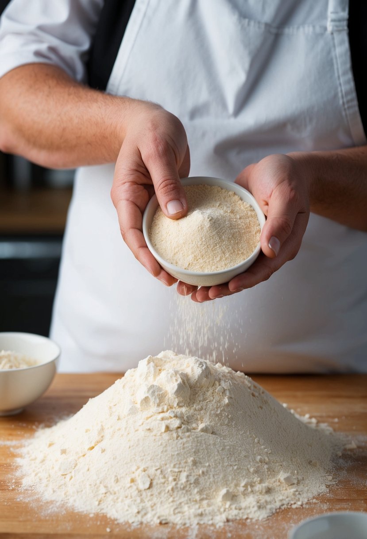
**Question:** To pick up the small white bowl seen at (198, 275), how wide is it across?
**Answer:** Looks like 11.5 cm.

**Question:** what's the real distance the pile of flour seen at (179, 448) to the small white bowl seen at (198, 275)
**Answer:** Approximately 16.2 cm.

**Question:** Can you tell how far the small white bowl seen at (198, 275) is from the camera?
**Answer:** Roughly 86.4 cm.

